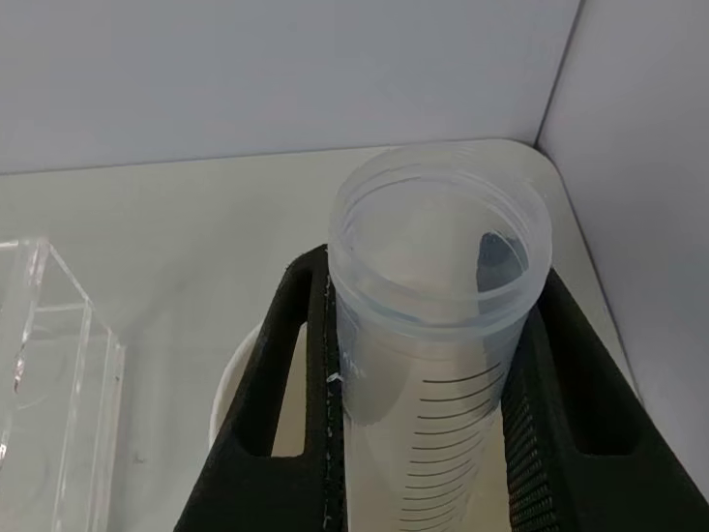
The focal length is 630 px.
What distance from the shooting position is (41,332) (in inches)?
9.54

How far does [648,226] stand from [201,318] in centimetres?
17.1

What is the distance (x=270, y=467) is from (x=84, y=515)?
0.16 meters

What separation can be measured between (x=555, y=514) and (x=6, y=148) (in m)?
0.29

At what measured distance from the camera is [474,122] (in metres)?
0.30

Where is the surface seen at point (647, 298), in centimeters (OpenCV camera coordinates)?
(10.1, 1.1, 21.5)

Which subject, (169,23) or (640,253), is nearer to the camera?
(640,253)

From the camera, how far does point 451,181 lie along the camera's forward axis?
116 mm

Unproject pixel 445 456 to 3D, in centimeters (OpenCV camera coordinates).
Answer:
(1.7, 3.6, 11.8)

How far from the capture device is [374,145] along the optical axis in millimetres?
311

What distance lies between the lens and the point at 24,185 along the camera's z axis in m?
0.30

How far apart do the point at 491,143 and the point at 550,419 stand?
24.3 cm

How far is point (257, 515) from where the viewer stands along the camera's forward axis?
0.240 feet

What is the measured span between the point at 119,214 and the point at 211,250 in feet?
0.16

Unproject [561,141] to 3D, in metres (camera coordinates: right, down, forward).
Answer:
(0.093, -0.055, 0.282)

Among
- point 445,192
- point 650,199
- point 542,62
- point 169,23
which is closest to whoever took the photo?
point 445,192

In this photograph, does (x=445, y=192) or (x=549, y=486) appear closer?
(x=549, y=486)

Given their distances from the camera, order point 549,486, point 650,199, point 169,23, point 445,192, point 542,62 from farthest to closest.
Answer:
point 542,62, point 169,23, point 650,199, point 445,192, point 549,486

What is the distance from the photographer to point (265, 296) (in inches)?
10.34

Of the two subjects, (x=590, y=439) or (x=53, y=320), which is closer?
(x=590, y=439)

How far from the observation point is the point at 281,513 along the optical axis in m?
0.07

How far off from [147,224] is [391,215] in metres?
0.20

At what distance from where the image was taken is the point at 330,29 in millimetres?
255
